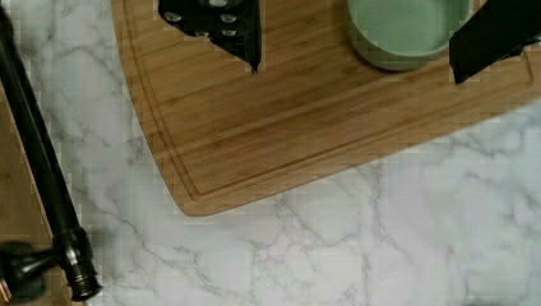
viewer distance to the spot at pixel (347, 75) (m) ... 0.413
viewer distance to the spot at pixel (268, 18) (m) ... 0.426
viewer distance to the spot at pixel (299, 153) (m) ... 0.402
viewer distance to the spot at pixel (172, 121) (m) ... 0.410
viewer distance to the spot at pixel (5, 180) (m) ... 0.358
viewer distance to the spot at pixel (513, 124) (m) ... 0.421
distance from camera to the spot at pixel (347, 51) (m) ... 0.417
